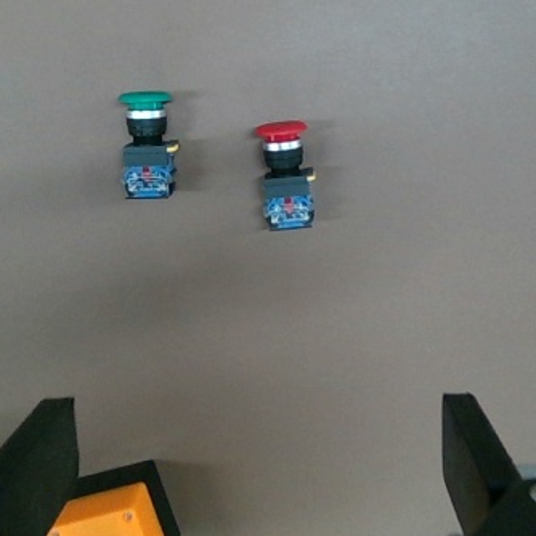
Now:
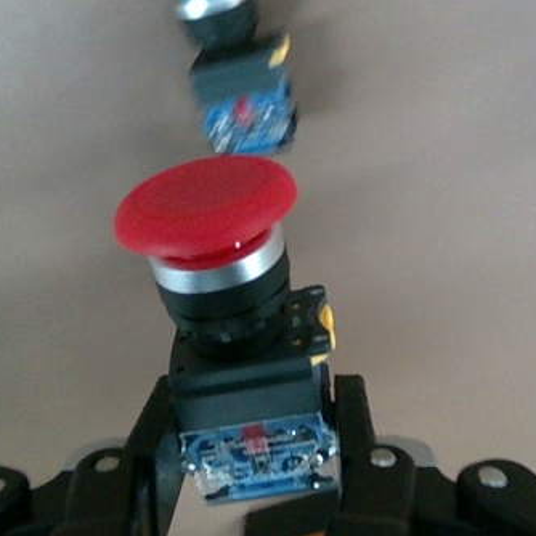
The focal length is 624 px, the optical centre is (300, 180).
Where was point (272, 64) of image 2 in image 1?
[166, 153]
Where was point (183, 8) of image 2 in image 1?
[130, 113]
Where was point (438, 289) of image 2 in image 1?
[236, 316]
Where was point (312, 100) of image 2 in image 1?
[185, 181]
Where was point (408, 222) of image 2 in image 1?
[225, 267]
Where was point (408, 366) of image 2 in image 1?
[209, 370]
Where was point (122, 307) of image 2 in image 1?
[36, 289]
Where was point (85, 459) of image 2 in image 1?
on the gripper
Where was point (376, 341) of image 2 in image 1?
[192, 346]
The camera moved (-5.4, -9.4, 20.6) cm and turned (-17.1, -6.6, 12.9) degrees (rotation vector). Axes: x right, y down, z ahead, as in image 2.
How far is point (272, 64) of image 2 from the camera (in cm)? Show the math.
In image 1: (166, 153)
Lens distortion: small
With the camera's turn undone = (166, 153) rotated by (17.1, 6.6, -12.9) degrees = (210, -14)
Disparity in y = -14 - 64 = -78 px
Pixels from centre = -14 - 180 = -194 px
Depth = (focal length * move down - pixels from centre * move ahead) / disparity = (624 * (-9.4) - (-194) * 20.6) / (-78) = (-5865.6 - (-3996.4)) / (-78) = -1869.2 / (-78) = 24.0 cm
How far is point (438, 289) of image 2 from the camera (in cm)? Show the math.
In image 1: (236, 316)
Lens distortion: small
With the camera's turn undone = (236, 316) rotated by (17.1, 6.6, -12.9) degrees = (319, 131)
Disparity in y = 131 - 289 = -158 px
Pixels from centre = 131 - 180 = -49 px
Depth = (focal length * move down - pixels from centre * move ahead) / disparity = (624 * (-9.4) - (-49) * 20.6) / (-158) = (-5865.6 - (-1009.4)) / (-158) = -4856.2 / (-158) = 30.7 cm
